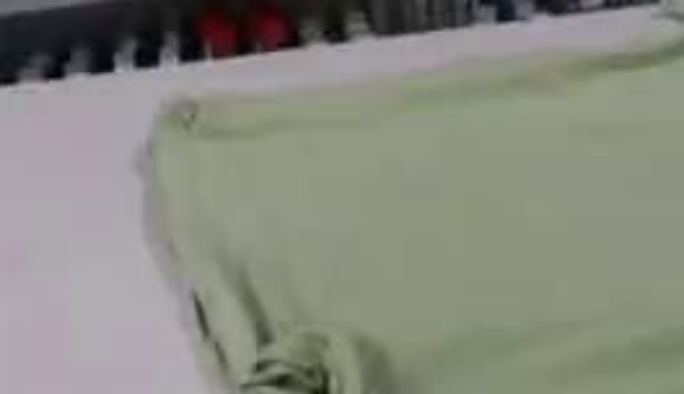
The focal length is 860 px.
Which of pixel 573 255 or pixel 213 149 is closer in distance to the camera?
pixel 573 255

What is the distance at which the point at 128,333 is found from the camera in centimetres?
29.2

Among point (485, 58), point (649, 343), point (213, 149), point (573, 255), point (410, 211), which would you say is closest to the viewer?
point (649, 343)

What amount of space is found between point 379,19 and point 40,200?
104.8cm

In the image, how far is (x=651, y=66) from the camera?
1.503 feet

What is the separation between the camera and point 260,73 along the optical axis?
0.52 metres

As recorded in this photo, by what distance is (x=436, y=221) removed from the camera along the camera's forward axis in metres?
0.33

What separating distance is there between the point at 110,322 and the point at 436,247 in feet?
0.39

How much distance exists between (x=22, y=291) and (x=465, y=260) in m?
0.17

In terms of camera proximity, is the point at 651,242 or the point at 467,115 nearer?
the point at 651,242

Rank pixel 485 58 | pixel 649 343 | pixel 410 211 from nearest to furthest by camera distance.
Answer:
1. pixel 649 343
2. pixel 410 211
3. pixel 485 58

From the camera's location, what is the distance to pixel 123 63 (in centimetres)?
129.1

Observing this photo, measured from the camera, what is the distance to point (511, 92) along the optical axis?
0.45m

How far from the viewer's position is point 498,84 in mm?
452

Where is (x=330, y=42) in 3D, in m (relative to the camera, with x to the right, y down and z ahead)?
(-0.021, -0.238, 1.341)

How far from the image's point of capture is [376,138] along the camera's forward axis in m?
0.41

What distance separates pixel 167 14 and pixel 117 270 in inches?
45.68

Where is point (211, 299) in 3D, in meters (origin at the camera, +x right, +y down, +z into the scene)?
(-0.046, 0.036, 0.297)

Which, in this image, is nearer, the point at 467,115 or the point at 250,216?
the point at 250,216

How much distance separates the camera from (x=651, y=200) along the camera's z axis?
33.0 cm

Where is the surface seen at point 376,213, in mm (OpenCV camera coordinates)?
(13, 7, 338)

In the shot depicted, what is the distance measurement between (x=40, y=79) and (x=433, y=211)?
1076mm

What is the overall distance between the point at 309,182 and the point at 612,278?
0.456 feet
